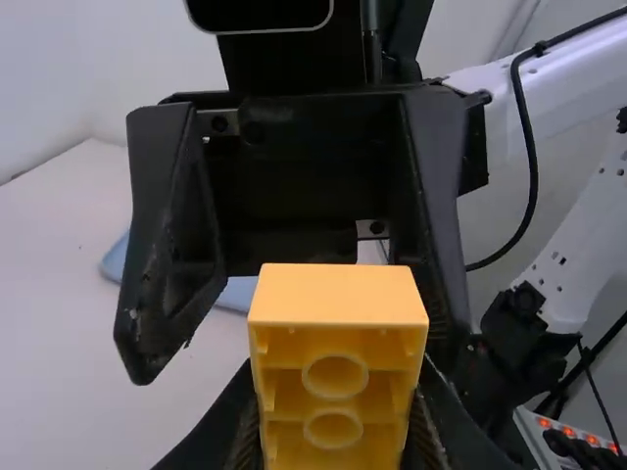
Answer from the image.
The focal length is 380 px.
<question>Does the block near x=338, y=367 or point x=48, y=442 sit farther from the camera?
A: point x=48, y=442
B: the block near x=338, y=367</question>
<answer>A</answer>
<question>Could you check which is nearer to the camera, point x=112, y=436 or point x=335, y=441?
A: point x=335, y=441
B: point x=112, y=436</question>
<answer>A</answer>
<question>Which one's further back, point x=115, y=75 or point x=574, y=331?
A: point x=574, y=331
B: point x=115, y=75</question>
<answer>B</answer>
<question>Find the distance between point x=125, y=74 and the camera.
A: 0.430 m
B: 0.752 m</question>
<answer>B</answer>
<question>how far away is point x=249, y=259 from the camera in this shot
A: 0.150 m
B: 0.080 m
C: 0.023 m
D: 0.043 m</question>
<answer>A</answer>
